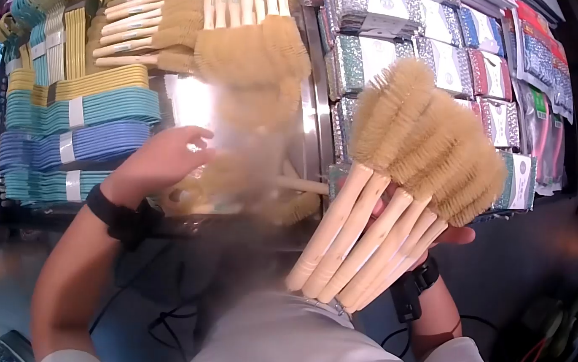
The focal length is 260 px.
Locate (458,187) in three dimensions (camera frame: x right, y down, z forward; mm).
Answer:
(173, 6, 221)

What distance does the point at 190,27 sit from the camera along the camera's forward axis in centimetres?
38.9

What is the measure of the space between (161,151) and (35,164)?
1.123ft

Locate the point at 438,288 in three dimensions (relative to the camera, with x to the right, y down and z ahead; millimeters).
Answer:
(212, 142, 292)

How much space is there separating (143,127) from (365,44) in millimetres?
420

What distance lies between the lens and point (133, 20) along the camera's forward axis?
1.243 ft

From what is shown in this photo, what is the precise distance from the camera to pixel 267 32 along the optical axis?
1.225 ft

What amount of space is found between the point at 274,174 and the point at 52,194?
43.6 centimetres

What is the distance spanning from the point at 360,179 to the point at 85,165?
0.459 metres

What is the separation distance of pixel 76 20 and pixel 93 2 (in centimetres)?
10.6

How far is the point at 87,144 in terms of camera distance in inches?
14.43

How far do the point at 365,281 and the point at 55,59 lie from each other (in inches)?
27.69

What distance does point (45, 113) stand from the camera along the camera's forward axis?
0.313m

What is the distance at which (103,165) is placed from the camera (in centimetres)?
39.4

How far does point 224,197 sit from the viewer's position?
0.465 meters

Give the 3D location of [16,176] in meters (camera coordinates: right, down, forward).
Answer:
(-0.520, -0.012, 0.288)

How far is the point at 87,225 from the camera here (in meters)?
0.200

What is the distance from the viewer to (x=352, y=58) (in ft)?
1.137
